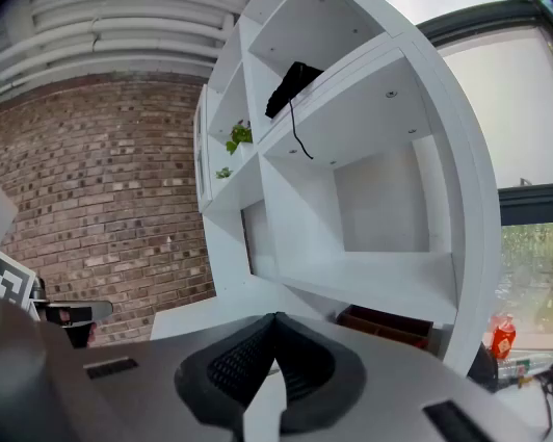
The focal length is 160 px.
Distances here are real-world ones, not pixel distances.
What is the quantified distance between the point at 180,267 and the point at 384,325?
1.018m

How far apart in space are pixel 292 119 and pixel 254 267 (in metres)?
0.949

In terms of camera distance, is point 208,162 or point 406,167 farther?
point 208,162

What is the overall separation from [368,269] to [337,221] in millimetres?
185

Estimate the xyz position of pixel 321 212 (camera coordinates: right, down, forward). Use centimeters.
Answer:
(10.6, -2.0, 36.0)

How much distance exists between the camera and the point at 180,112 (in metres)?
0.938

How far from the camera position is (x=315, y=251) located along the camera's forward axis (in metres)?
0.333

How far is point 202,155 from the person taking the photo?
65.6 centimetres

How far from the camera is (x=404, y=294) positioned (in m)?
0.124

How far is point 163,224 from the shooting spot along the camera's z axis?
82.9 centimetres

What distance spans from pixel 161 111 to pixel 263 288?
1.372m

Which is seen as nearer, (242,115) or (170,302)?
(242,115)

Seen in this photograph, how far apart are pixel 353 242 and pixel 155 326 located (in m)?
0.893

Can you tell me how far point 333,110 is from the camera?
0.579ft

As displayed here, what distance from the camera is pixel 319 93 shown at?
16.4 centimetres

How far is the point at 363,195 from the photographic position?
0.446 m

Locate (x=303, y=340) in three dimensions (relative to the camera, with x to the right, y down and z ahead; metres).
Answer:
(0.015, 0.065, 0.071)

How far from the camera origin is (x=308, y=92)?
0.178 metres

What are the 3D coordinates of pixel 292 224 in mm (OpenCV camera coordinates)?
(32, 6, 308)

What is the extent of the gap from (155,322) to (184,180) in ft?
2.735

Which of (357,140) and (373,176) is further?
(373,176)

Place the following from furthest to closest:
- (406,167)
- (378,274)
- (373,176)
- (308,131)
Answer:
(373,176), (406,167), (308,131), (378,274)

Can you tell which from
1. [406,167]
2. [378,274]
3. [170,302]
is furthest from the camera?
[170,302]
